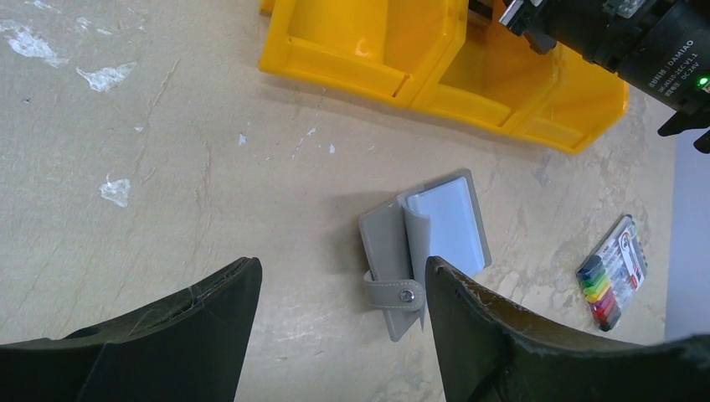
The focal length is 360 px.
point (175, 262) to point (536, 280) dist (millimetres) ... 382
camera range to point (536, 280) (millimetres) ... 422
further back: point (343, 290) or point (506, 342) ... point (343, 290)
larger camera distance point (173, 113) or point (524, 329) ... point (173, 113)
point (175, 262) distance to camera (millimetres) ... 238
point (267, 110) observed depth (millimetres) ... 267
